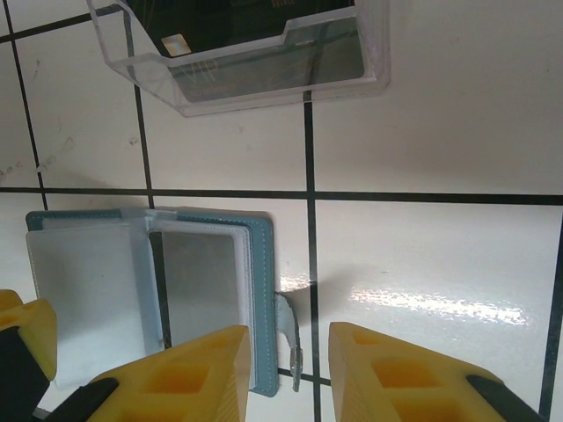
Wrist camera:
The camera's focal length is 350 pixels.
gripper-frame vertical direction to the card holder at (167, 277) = Down.
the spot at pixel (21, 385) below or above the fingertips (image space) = Below.
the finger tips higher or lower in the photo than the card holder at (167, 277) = Lower.
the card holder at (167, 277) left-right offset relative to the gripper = Left by 6.7 cm.
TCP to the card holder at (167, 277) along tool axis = 9.3 cm.
